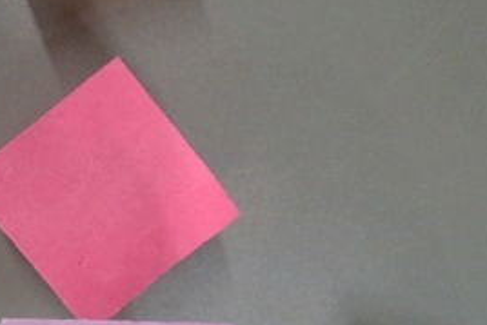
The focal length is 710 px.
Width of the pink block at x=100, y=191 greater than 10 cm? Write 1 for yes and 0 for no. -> 0
